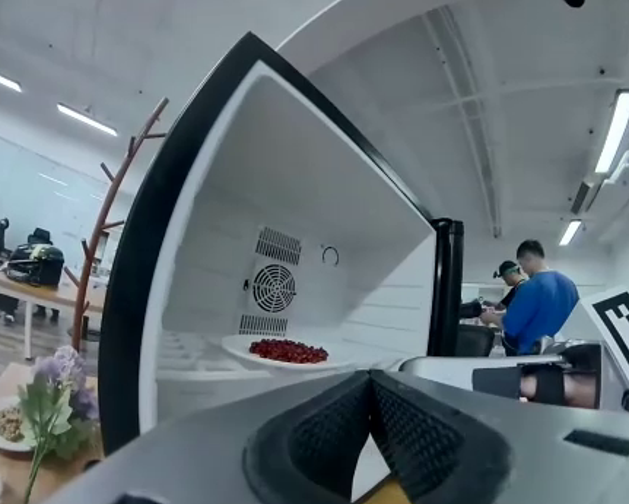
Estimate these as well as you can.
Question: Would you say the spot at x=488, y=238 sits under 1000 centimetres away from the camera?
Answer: Yes.

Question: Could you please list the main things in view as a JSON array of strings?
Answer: ["open refrigerator-like compartment", "plate of small red items", "round fan grille", "gripper", "purple flowers", "wooden coat stand", "people", "ceiling lights"]

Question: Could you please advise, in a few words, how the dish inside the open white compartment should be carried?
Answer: Keep it level to avoid spills.

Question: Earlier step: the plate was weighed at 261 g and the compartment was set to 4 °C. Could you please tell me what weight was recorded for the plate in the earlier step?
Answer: The plate was recorded at 261 g.

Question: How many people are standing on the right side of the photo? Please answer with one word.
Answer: Two

